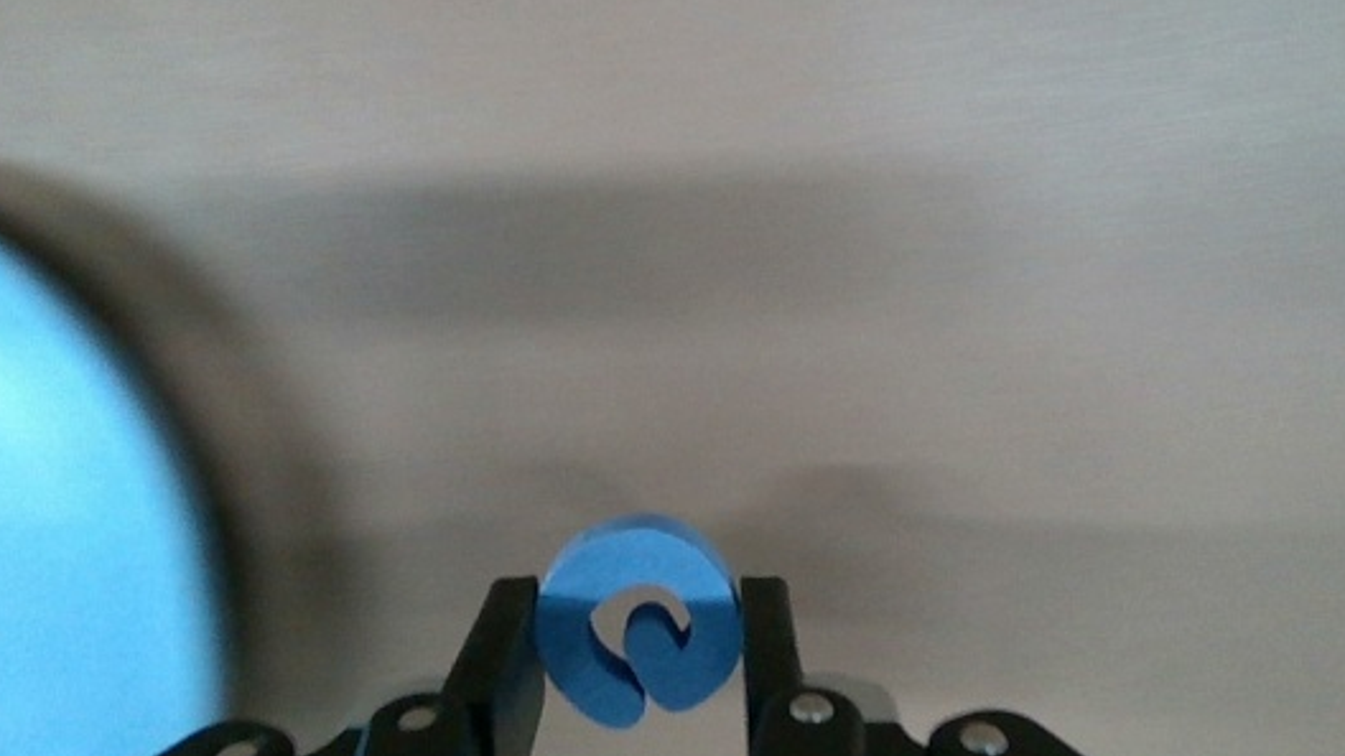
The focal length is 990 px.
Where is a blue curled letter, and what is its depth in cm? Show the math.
Position in the image: (673, 665)
Endpoints: (541, 651), (732, 587)
Size in pixels = √((732 − 541)² + (651 − 587)²) = 201 px
Real size ≈ 3.0 cm
Depth = focal length × real size ÷ size in pixels = 990 × 3.0 ÷ 201 = 14.8 cm
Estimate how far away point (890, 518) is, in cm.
18.8
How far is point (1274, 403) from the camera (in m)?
0.177
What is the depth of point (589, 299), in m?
0.191
